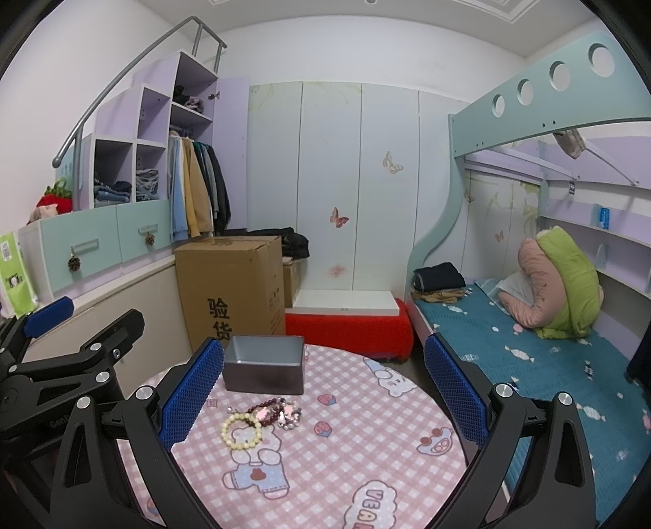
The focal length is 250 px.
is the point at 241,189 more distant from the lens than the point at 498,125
Yes.
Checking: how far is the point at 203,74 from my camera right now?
1.19 m.
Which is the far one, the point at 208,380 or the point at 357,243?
The point at 357,243.
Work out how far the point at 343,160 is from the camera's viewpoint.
1.55 m.
